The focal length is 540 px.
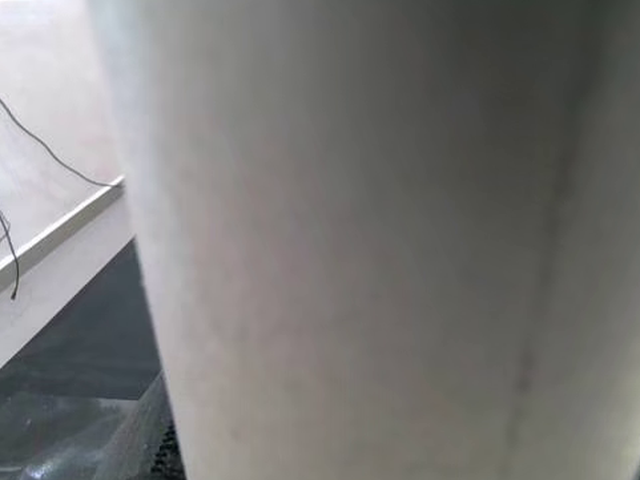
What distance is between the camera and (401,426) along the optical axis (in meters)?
0.050

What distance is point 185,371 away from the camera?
0.056 metres

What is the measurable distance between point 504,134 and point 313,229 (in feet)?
0.052

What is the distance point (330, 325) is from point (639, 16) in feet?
0.103

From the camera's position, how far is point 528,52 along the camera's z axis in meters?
0.036

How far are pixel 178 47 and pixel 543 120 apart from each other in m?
0.027

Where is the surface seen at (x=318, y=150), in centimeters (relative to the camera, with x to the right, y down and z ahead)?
(0.0, -0.7, 4.1)

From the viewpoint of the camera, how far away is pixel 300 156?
0.041 metres

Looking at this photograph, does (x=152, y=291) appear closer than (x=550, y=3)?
No

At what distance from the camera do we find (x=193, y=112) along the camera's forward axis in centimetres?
4.2

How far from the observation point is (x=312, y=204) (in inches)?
1.67

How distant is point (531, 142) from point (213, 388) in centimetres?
3.7

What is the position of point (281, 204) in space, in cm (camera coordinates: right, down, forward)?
(-0.3, -0.3, 4.3)

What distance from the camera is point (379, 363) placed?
0.047 meters

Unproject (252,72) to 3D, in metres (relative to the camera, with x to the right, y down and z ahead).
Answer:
(-0.005, -0.012, 0.040)

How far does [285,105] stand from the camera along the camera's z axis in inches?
1.58

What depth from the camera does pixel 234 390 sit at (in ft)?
0.174
